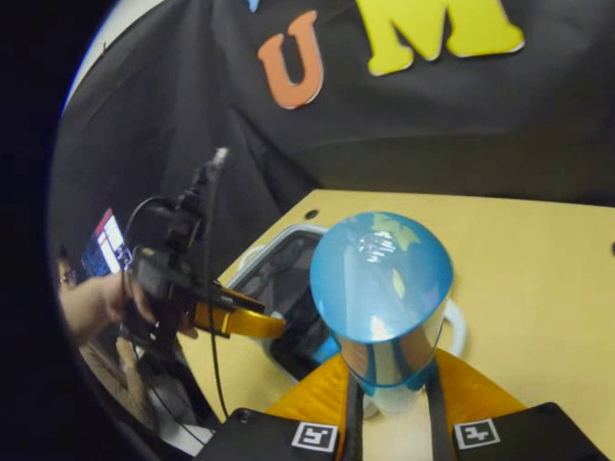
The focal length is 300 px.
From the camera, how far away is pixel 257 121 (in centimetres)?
80.5

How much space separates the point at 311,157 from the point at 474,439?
33.08 inches

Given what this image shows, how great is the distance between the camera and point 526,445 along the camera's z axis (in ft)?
0.149

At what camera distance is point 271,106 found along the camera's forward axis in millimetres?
759

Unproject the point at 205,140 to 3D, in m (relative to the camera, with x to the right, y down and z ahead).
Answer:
(-0.343, -0.319, 0.889)

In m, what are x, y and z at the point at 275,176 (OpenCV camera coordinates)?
(-0.105, -0.191, 0.927)

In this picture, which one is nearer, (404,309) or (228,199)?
(404,309)

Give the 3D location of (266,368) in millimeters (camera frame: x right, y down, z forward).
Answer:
(-89, 275, 484)

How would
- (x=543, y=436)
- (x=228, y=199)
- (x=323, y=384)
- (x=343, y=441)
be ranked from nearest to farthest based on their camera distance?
1. (x=543, y=436)
2. (x=343, y=441)
3. (x=323, y=384)
4. (x=228, y=199)

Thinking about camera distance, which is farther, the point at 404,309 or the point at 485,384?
the point at 485,384

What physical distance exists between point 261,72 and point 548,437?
0.879 metres

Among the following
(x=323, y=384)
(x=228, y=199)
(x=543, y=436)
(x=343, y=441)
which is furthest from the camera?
(x=228, y=199)

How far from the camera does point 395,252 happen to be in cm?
7.2

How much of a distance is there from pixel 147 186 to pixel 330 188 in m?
0.760

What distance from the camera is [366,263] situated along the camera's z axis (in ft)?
0.238

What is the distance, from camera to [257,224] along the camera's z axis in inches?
42.80

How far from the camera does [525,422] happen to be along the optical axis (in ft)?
0.181

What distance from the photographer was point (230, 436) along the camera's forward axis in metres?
0.071

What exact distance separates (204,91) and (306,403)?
924 millimetres

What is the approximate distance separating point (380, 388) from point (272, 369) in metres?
0.445

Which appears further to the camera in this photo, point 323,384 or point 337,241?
point 323,384

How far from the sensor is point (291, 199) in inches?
38.57

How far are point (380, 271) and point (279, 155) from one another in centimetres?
85.0
